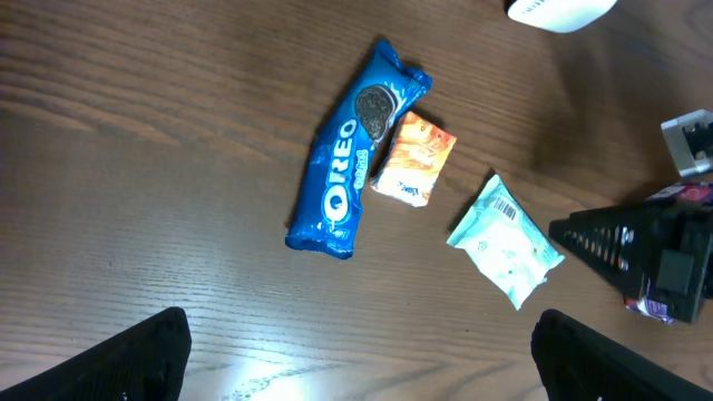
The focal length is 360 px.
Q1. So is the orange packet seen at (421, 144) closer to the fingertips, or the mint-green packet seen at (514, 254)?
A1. The orange packet.

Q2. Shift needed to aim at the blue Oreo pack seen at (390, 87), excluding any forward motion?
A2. Right by 0.026 m / up by 0.024 m.

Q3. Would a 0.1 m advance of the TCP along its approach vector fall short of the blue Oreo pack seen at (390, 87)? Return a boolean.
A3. True

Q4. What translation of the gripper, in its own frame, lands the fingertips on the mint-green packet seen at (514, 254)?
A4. Right by 0.166 m / down by 0.150 m / forward by 0.253 m.

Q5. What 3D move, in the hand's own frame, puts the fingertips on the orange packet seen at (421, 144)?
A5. Right by 0.054 m / down by 0.022 m / forward by 0.235 m.

